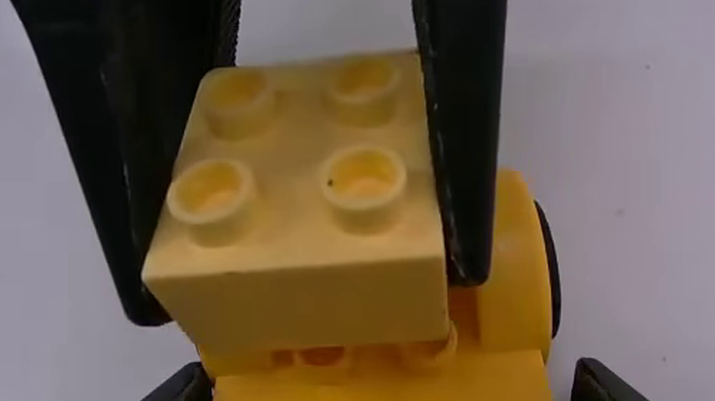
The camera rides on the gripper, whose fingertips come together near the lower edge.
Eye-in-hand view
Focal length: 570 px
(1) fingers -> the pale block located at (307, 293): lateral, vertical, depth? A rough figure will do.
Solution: 0.01 m left, 0.03 m up, 0.02 m back.
